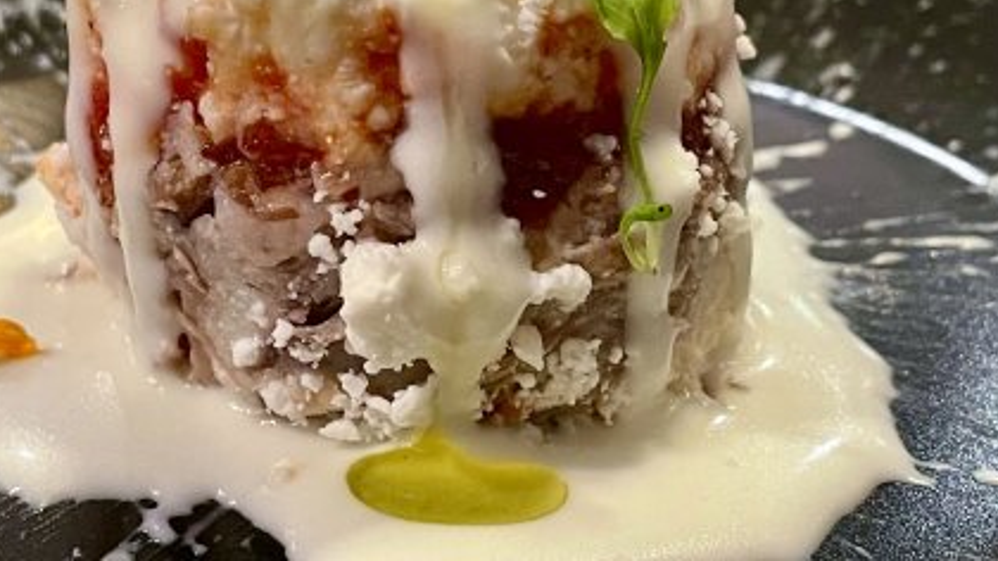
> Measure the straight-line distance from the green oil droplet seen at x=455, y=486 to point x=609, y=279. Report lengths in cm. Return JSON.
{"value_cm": 2.8}
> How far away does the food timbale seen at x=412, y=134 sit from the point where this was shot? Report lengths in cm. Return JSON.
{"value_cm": 29.2}
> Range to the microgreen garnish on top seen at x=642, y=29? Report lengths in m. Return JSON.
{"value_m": 0.288}
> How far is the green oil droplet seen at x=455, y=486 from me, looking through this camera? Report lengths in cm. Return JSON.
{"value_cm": 29.6}
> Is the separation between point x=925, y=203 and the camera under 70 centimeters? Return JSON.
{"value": true}
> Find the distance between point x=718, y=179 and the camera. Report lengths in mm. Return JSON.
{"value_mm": 311}
